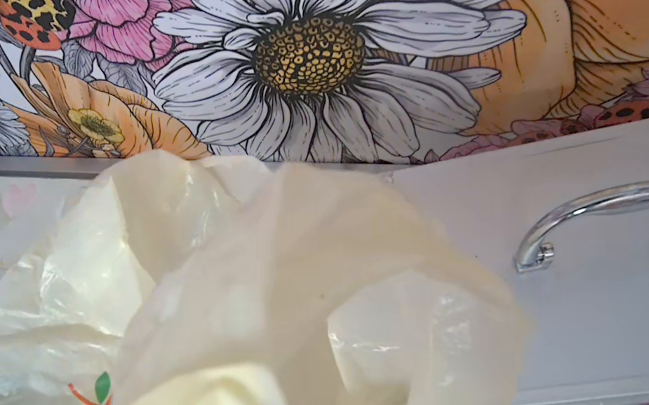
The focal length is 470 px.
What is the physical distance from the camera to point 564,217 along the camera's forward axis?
26.4 centimetres

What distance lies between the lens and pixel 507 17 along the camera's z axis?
0.397 m

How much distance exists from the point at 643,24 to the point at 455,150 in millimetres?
177

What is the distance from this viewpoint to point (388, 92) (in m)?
0.472

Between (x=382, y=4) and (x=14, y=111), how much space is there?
0.457 metres

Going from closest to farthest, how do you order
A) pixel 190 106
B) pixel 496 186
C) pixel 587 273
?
pixel 587 273 → pixel 496 186 → pixel 190 106

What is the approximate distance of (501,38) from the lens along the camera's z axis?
1.353 ft

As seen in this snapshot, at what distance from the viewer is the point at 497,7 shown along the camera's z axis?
0.391 meters

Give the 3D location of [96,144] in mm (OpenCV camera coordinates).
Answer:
(-296, -66, 608)

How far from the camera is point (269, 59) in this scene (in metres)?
0.458

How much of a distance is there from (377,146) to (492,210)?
237 millimetres

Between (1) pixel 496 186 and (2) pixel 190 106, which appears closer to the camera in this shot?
(1) pixel 496 186

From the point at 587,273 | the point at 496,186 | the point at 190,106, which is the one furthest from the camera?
the point at 190,106

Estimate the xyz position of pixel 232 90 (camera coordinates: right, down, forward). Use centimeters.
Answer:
(-9.4, -9.9, 49.4)

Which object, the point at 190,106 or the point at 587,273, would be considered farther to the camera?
the point at 190,106

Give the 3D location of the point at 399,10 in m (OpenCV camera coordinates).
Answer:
(0.054, -0.131, 0.401)

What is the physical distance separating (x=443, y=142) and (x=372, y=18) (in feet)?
0.517

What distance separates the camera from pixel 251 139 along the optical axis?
0.555 metres

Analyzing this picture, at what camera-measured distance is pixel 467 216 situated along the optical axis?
31.3cm

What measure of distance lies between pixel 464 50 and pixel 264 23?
0.165m

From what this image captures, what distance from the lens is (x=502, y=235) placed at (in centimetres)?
30.3

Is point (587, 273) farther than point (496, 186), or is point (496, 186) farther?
point (496, 186)

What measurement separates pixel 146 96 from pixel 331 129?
20.0 cm
